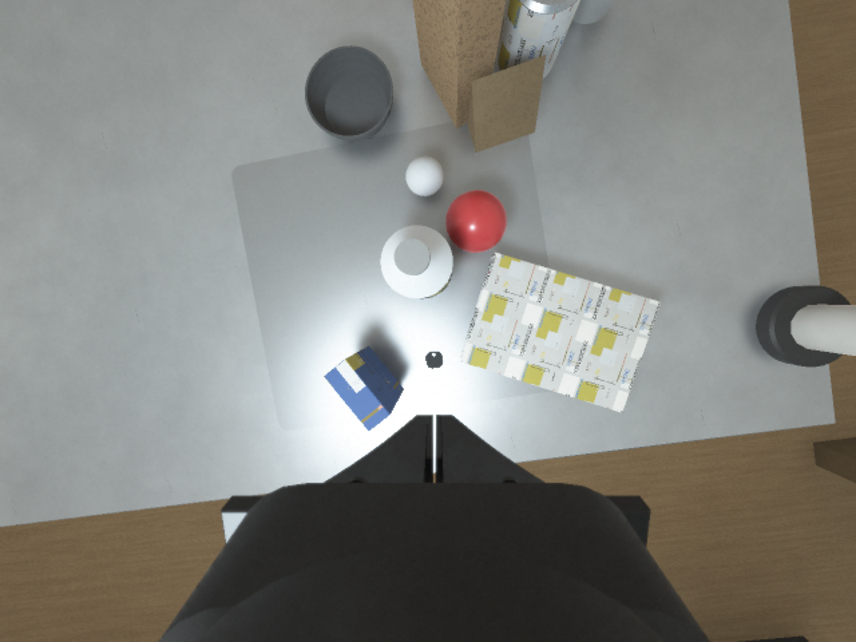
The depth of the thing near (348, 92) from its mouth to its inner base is 3.3 cm.
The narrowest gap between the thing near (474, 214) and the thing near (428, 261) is 1.0 cm.
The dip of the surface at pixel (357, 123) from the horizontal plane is 0°.
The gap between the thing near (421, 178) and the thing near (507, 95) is 4.7 cm.
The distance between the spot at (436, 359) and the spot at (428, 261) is 17.4 cm.
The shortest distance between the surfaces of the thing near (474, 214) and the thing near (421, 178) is 2.5 cm.
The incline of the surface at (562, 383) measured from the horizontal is 0°.
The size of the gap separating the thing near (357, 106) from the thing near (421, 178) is 5.1 cm.
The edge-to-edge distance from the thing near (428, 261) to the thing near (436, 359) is 6.4 cm.
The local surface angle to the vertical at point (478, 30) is 0°.
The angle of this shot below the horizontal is 85°.
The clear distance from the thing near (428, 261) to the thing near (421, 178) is 4.8 cm.
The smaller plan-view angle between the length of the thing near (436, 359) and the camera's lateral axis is 84°.
